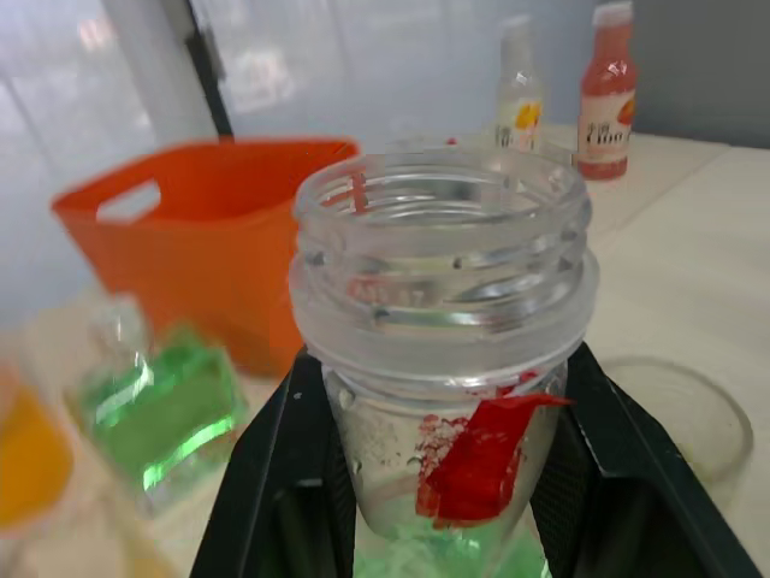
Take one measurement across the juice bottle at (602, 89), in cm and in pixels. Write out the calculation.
True size ≈ 6.1 cm
Edges: (581, 88), (634, 92)
Apparent size = sqrt((634 - 581)^2 + (92 - 88)^2) = 53 px
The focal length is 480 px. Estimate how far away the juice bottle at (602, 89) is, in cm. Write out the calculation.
Distance from the camera = focal length * true size / apparent size = 480 * 6.1 / 53 = 55.2 cm
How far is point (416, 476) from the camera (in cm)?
6.3
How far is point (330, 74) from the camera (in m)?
0.820
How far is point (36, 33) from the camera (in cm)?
57.5
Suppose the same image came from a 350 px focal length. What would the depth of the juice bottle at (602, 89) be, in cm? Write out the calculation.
Distance from the camera = focal length * true size / apparent size = 350 * 6.1 / 53 = 40.3 cm
